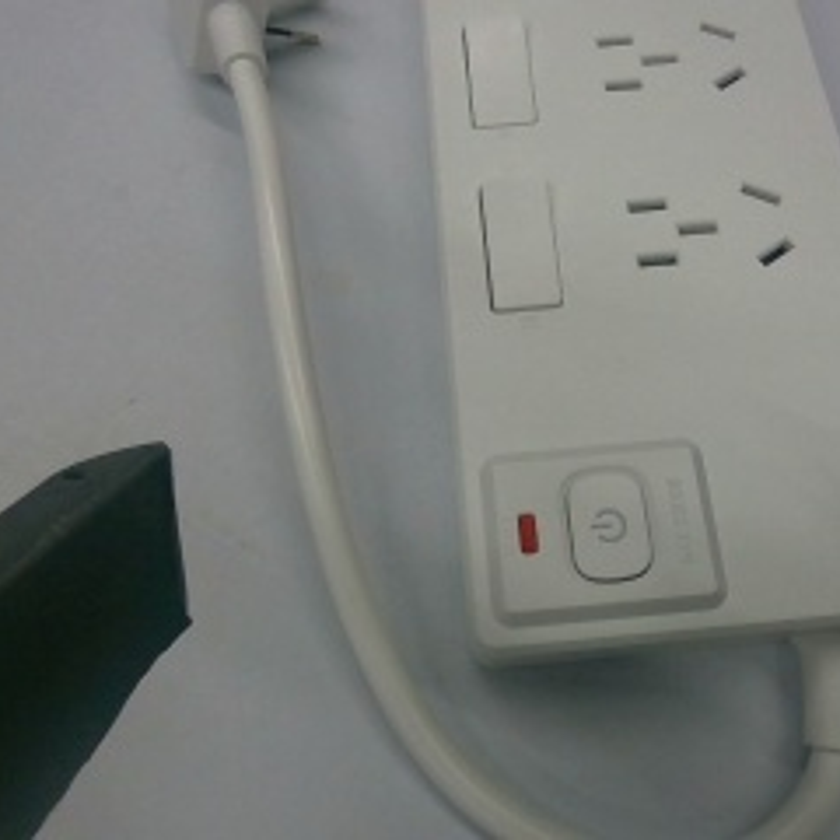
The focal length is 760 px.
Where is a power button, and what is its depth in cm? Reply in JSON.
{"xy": [610, 551], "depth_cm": 12.6}
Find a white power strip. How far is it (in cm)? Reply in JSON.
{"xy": [698, 460], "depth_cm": 13.3}
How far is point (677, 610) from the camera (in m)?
0.125
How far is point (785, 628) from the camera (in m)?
0.125
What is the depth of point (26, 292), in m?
0.180
